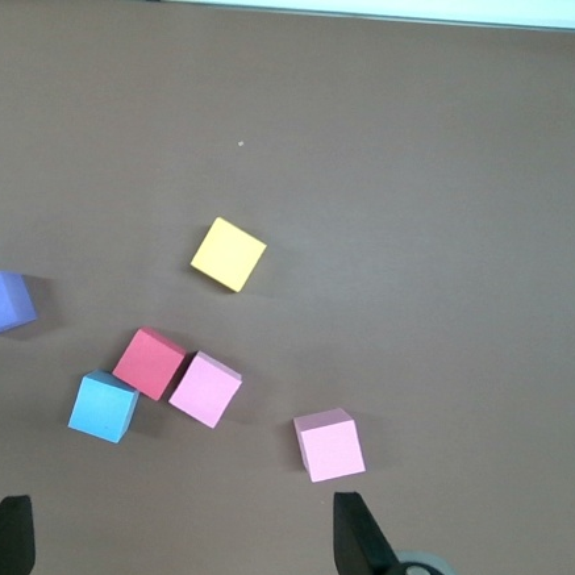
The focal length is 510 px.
> If you had to point to where the light blue block at <104, 404> is, would you point right or left of centre?
left
> If this photo were flipped left-to-right, on which side would the light blue block at <104, 404> appear, right or left?
right
> A horizontal scan of the image sees the pink block at <329, 446> before the red block at <149, 365>. At which edge, right or left, does the scan finish?
left
